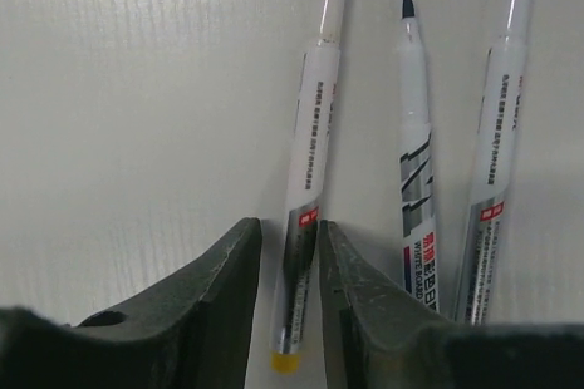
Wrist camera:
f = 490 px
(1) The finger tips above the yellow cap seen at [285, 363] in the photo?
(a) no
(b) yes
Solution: (b) yes
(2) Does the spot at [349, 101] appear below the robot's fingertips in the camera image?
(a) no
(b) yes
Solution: (a) no
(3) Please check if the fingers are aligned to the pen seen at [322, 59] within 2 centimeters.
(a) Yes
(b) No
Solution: (b) No
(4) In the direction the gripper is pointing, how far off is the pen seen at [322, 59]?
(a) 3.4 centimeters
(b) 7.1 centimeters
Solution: (a) 3.4 centimeters
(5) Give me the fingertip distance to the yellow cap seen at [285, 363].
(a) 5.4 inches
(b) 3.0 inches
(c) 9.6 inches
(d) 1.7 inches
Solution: (d) 1.7 inches
